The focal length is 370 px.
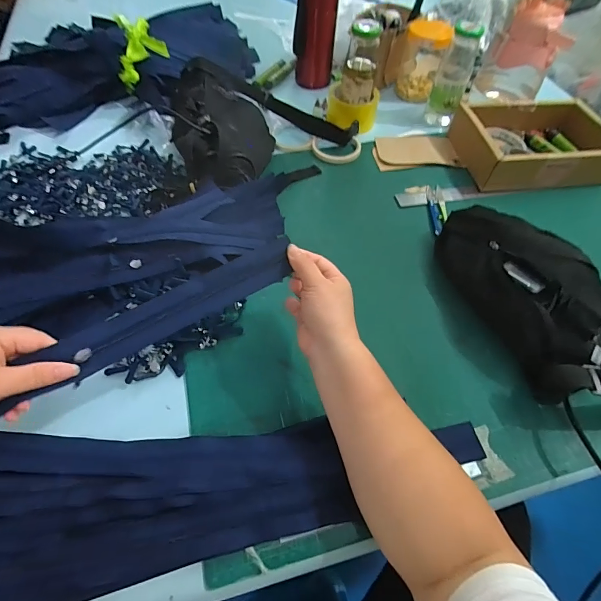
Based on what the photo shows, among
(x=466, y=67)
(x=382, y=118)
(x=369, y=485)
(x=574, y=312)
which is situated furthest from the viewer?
(x=382, y=118)

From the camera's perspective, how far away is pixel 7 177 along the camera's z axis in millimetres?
588

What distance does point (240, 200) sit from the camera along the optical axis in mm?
536

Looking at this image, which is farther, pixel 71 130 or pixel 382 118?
pixel 382 118

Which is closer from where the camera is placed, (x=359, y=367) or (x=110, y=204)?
(x=359, y=367)

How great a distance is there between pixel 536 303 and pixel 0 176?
796 millimetres

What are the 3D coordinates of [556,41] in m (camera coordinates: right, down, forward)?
(0.425, -0.432, 0.619)

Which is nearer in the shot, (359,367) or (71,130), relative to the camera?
(359,367)

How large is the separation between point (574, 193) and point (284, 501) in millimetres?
704

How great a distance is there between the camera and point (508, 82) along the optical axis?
0.705m

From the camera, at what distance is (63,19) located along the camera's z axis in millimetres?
937

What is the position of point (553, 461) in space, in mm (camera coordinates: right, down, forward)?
(269, 171, 394)

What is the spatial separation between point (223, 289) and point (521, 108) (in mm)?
655

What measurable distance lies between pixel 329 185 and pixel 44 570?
1.947 ft

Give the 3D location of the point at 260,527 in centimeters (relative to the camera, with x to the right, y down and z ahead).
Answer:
(-3.8, 21.3, 34.8)

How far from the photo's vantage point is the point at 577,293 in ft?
1.437

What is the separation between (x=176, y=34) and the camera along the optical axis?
738 millimetres

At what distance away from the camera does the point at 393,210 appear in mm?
601

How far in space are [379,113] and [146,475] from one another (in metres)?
0.760

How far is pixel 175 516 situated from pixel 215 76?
0.684m

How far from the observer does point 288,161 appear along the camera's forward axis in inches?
25.85

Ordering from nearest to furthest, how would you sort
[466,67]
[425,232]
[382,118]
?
1. [425,232]
2. [466,67]
3. [382,118]

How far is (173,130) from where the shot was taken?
654 millimetres
